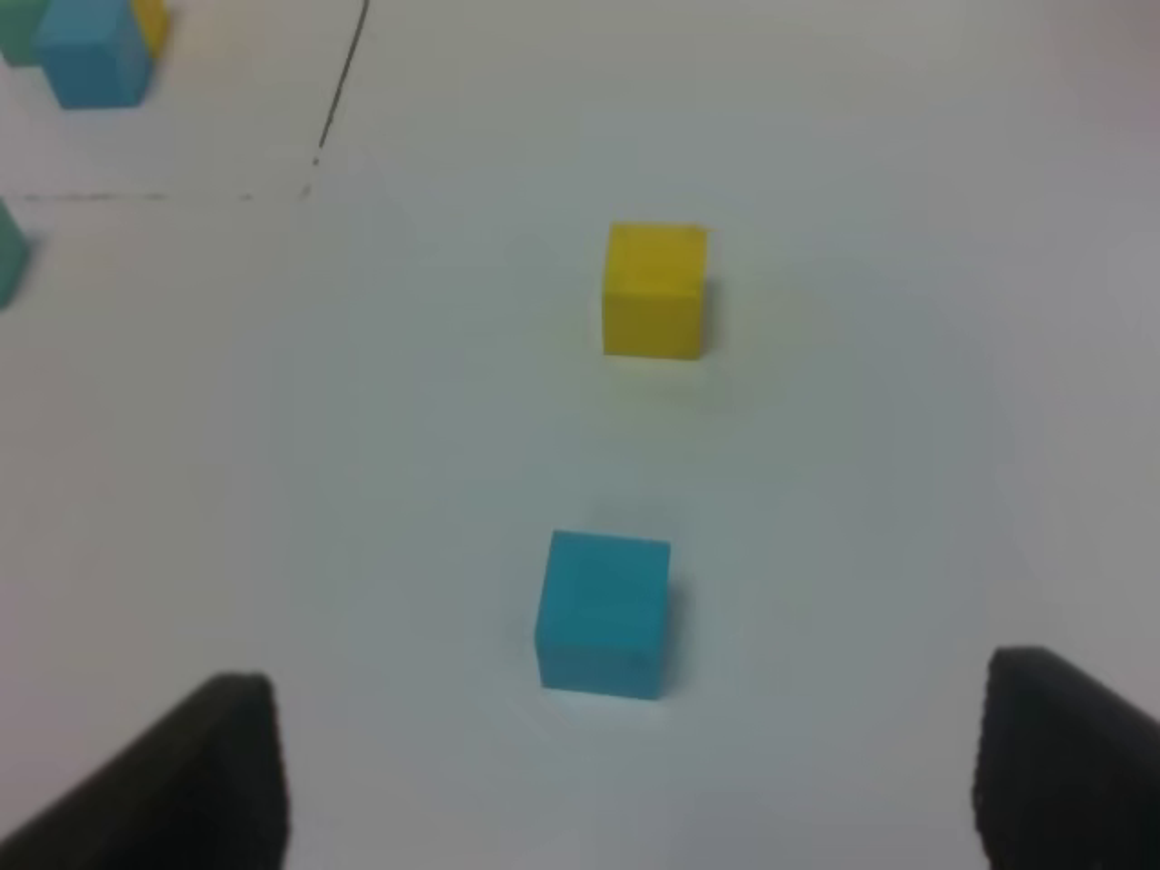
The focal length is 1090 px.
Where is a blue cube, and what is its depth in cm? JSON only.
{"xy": [602, 615], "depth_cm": 34.1}
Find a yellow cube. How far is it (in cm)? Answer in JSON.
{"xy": [653, 292], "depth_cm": 42.8}
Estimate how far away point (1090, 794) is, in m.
0.096
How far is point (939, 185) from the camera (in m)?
0.518
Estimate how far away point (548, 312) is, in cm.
47.3
